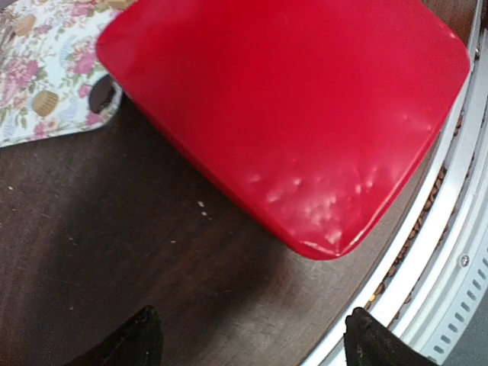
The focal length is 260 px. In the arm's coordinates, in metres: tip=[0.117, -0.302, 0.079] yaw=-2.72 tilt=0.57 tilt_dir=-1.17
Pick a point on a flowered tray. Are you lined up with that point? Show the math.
Flowered tray: pixel (51, 69)
Spot straight below the gripper: (252, 285)
Gap right in the image ≈ -0.193 m
Gap up in the image ≈ 0.178 m
Image right, in the arm's axes = (cos(yaw), sin(yaw)) = (cos(-2.72), sin(-2.72)) = (-0.912, -0.409)
Image up, in the arm's axes = (-sin(yaw), cos(yaw)) = (0.409, -0.912)
Move = gap right · image right + gap up · image up = -0.193 · (-0.912, -0.409) + 0.178 · (0.409, -0.912) = (0.249, -0.083) m
Target = tip + move = (0.117, -0.302) + (0.249, -0.083) = (0.366, -0.385) m
Length of the move = √(0.249² + (-0.083)²) = 0.262 m
Lined up (within 0.02 m)? 0.262 ≥ 0.02, so no
